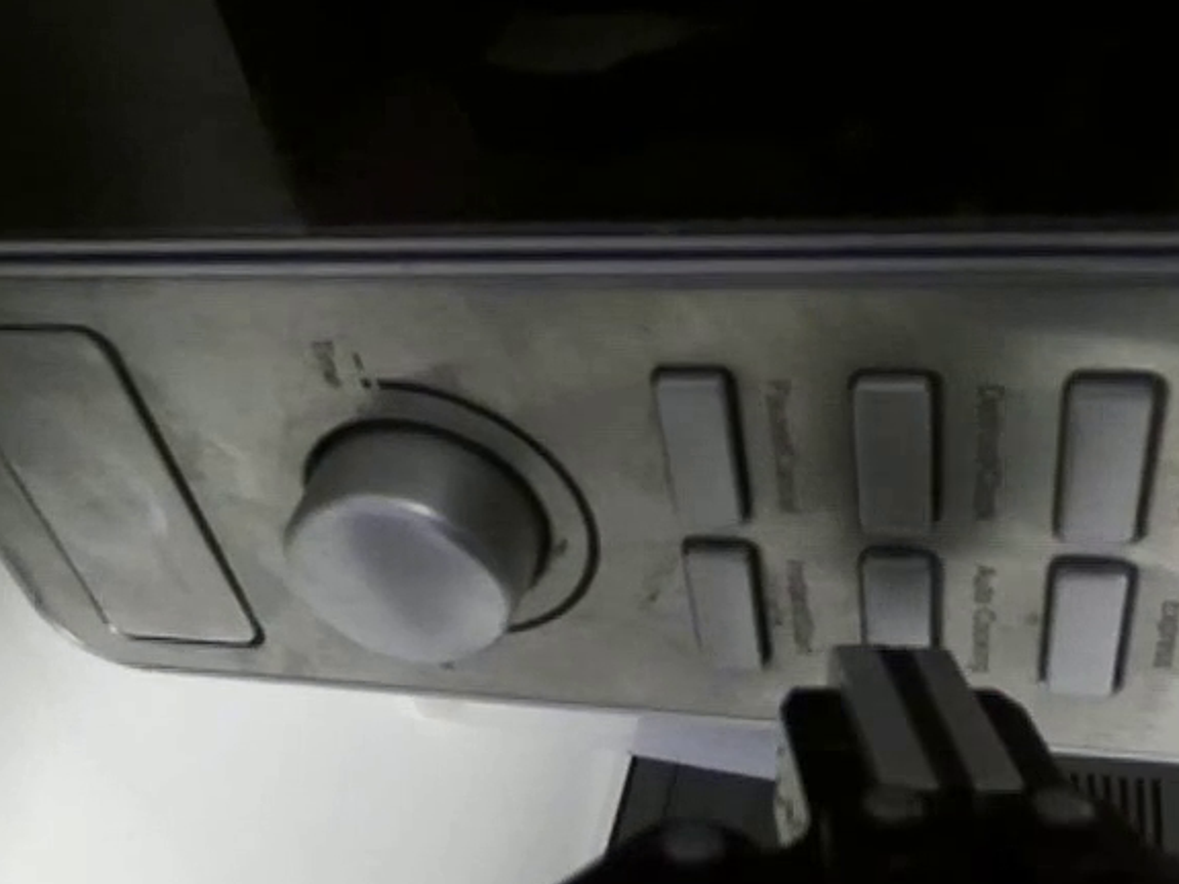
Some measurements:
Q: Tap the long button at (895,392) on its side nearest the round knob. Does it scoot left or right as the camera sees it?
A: right
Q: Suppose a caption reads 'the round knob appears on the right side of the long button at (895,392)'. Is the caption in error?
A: yes
